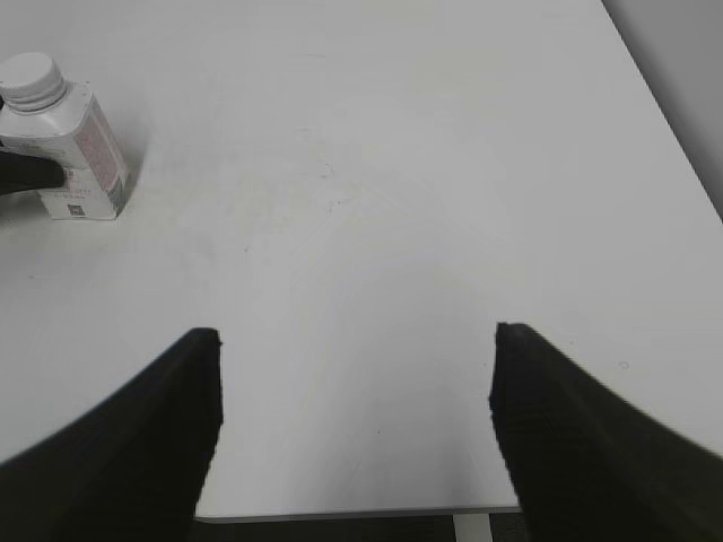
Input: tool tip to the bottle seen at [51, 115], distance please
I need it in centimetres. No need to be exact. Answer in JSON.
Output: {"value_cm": 35}
